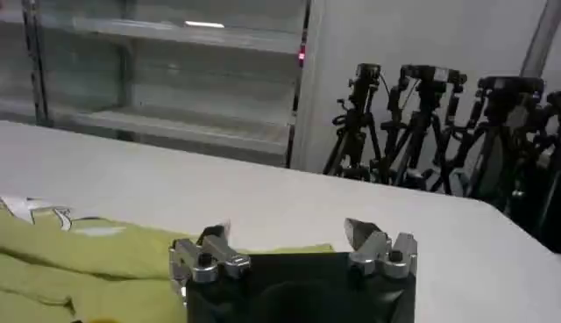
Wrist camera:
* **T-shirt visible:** Yes
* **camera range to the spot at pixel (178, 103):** 146.8 cm
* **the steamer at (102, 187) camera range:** No steamer in view
